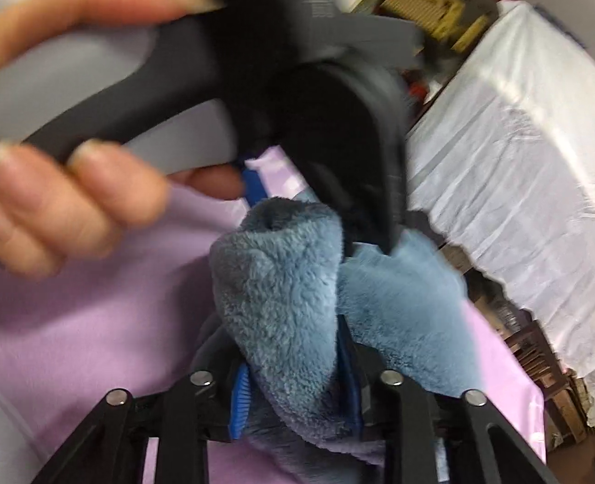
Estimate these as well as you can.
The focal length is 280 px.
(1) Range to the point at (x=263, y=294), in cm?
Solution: 8.5 cm
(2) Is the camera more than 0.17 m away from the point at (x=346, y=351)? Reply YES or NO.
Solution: NO
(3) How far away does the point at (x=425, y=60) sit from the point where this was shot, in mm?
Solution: 1280 mm
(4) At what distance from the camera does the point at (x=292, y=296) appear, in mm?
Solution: 84 mm
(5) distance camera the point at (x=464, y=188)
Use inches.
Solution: 36.3 in
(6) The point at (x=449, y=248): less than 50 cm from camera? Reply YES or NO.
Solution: NO
